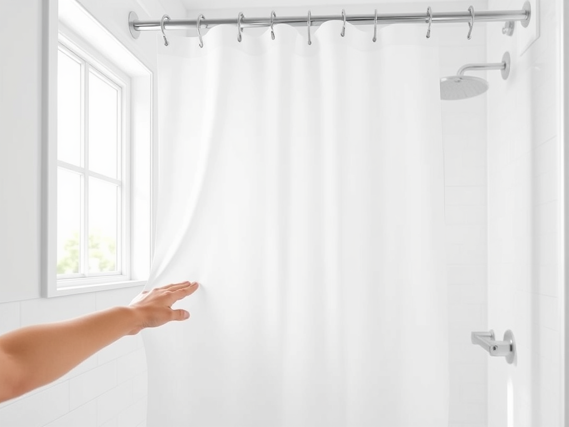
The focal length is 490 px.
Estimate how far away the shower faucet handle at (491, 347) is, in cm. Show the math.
Edge pixels: (471, 341), (515, 341)
Physical span ~ 14.8 cm
Span in the image = 515 - 471 = 44 px
Depth = focal length * physical span / span in the image = 490 * 14.8 / 44 = 164.8 cm
